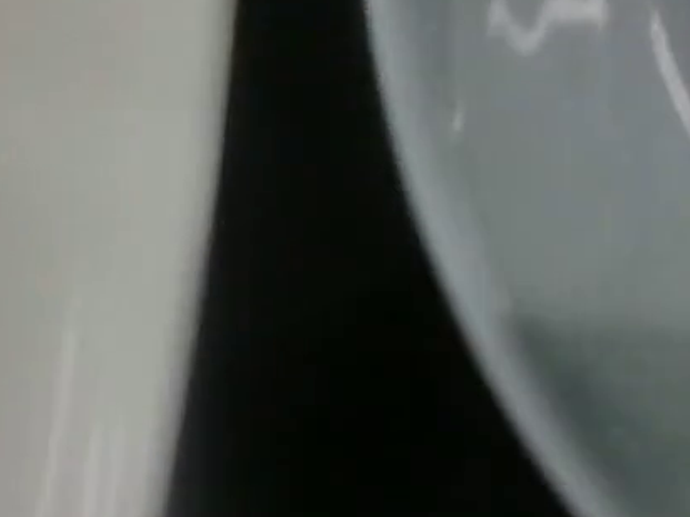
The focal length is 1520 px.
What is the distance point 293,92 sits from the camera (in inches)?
5.97

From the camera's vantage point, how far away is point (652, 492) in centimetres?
16.1

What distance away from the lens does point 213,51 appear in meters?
0.150

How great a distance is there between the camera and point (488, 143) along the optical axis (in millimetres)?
153

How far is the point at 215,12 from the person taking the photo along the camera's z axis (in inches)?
5.86

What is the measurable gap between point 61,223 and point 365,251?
1.23 inches

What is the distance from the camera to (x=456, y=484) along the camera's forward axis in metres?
0.168

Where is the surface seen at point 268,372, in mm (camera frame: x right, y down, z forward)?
(-8, 12, 163)

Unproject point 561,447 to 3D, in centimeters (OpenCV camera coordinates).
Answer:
(2.3, 2.0, 16.2)

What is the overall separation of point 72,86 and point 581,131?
0.051 metres

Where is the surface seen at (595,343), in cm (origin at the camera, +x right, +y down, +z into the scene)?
(2.6, 0.9, 15.9)

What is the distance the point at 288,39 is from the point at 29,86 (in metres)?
0.026

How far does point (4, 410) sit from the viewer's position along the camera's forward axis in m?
0.165

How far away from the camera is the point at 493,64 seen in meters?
0.151

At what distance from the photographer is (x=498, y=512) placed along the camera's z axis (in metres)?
0.169

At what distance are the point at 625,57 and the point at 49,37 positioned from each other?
5.7cm
